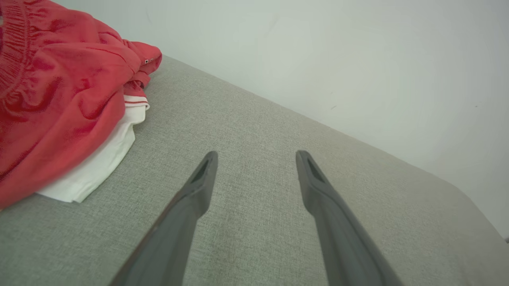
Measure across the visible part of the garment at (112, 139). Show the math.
Actual size ≈ 12.2 cm
Opposite edges: (58, 199), (146, 103)
Size in the image = √((146 − 58)² + (199 − 103)²) = 130 px
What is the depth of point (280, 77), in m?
0.57
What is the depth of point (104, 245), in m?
0.15
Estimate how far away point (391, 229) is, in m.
0.27
